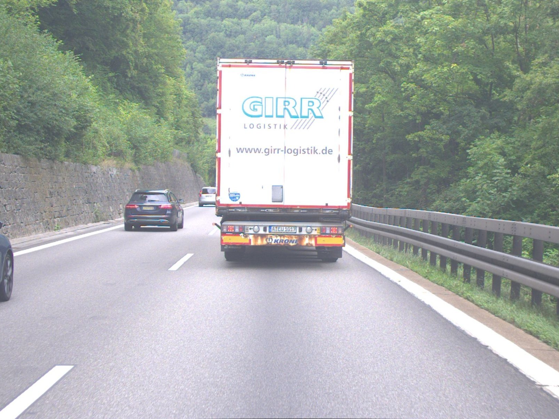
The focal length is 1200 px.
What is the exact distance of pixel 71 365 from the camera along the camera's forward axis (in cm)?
1053

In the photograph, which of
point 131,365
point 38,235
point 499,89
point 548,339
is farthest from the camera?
point 499,89

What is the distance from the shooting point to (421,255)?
27992 mm

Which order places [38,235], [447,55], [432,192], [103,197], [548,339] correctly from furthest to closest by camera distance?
[432,192], [447,55], [103,197], [38,235], [548,339]

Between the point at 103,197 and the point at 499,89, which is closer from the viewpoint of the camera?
the point at 103,197

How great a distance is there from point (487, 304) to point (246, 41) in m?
7.66

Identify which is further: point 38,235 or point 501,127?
point 501,127

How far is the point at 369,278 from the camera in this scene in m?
21.4

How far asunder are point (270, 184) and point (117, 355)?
35.7ft

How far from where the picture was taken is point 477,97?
5385cm

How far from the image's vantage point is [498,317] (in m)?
15.1

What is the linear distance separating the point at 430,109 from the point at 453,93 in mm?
4889

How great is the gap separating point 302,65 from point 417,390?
42.7ft

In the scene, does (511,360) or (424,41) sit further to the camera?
(424,41)

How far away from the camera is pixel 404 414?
830 centimetres

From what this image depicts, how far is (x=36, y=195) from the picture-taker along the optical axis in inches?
1405

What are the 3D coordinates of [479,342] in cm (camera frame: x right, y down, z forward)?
(206, 135, 1229)

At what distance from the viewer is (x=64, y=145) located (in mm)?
41869

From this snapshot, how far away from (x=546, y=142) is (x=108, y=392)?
137 ft

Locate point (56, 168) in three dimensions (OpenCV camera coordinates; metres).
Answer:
(-7.44, -1.35, 40.07)

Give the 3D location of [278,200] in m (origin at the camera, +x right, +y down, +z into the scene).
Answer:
(-0.02, -0.16, 21.73)

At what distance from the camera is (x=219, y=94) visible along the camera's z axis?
71.0 feet

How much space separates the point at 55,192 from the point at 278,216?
1840cm
